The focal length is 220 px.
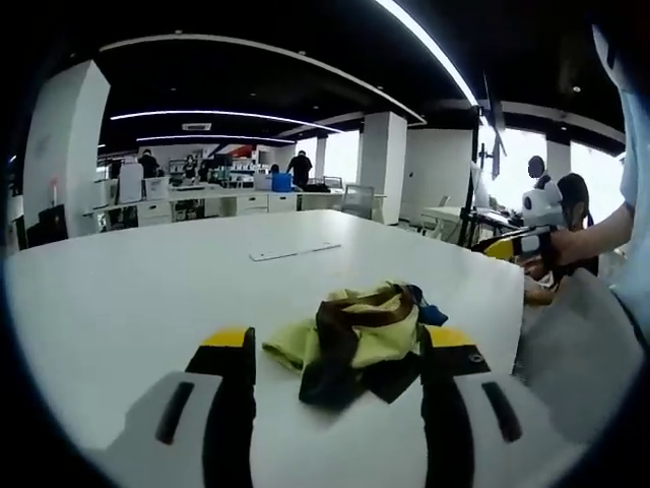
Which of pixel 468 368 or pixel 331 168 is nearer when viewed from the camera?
pixel 468 368

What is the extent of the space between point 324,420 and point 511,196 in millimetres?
4429

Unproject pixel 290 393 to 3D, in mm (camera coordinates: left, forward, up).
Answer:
(48, 185, -170)

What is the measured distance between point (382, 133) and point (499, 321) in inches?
180.35

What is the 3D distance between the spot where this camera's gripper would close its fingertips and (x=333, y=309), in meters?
0.146

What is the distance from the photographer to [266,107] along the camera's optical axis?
418.5cm

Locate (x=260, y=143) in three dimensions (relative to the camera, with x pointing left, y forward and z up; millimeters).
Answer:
(2410, 6140, 3032)

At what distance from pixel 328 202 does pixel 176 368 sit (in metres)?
3.110

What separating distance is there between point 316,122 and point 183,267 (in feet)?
19.449

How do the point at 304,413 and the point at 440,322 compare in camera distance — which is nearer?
the point at 304,413

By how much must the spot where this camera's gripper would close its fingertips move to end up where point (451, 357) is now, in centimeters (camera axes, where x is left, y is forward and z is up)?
(-5.5, -4.9, -0.3)

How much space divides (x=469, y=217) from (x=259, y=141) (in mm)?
6782

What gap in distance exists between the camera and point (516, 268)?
1.894 feet

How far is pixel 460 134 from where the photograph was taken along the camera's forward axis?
398.3 centimetres

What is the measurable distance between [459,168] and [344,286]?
4948 mm

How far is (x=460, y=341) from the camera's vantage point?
8.6cm

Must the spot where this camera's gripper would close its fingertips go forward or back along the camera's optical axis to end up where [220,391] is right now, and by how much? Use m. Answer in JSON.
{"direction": "back", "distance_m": 0.074}

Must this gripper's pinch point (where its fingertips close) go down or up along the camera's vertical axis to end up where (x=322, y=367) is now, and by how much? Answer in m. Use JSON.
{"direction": "down", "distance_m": 0.085}

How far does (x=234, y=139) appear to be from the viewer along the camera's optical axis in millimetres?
5752

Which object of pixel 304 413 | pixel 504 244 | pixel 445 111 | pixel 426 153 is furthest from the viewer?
pixel 426 153

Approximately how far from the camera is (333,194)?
310.0cm

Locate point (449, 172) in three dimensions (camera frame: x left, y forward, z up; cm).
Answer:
(-265.9, 432.2, 152.9)

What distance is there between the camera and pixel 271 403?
16.9 centimetres

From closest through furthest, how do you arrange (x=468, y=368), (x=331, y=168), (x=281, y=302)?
(x=468, y=368), (x=281, y=302), (x=331, y=168)

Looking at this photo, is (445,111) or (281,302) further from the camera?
(445,111)

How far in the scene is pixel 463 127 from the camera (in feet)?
12.608

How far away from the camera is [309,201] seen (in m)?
3.024
